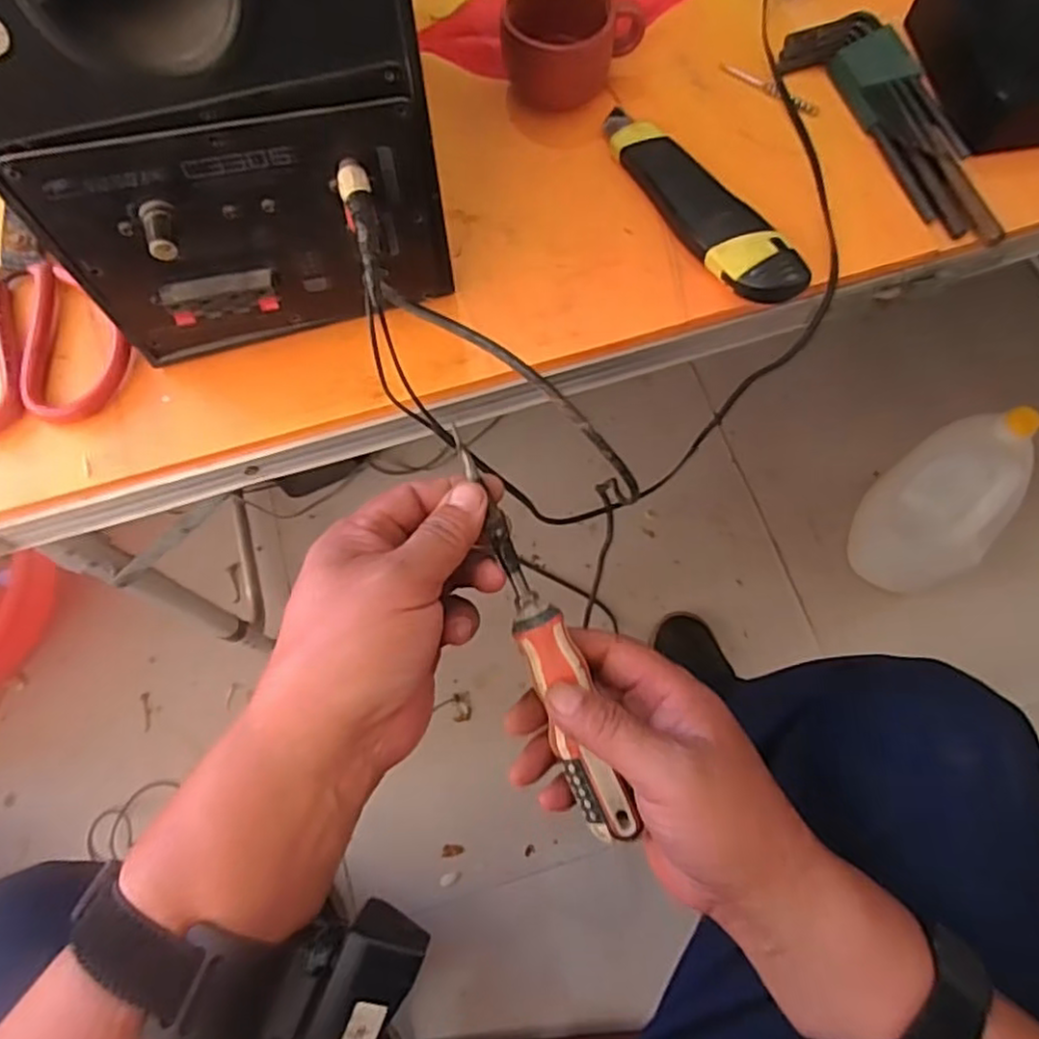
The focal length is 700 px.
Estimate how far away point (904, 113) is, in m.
0.392
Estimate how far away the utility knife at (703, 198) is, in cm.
39.1
